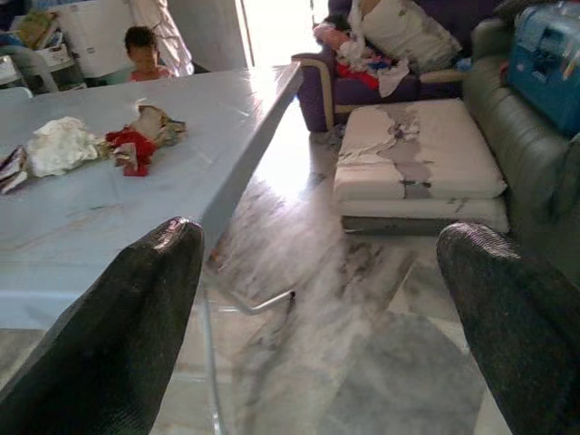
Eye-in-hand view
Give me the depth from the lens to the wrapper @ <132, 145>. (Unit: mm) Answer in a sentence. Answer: The camera sees the wrapper @ <132, 145> at a depth of 405 mm.
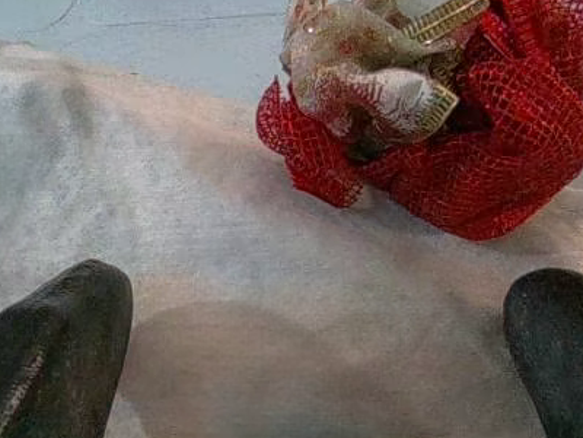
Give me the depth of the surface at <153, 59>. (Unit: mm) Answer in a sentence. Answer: The camera sees the surface at <153, 59> at a depth of 165 mm.
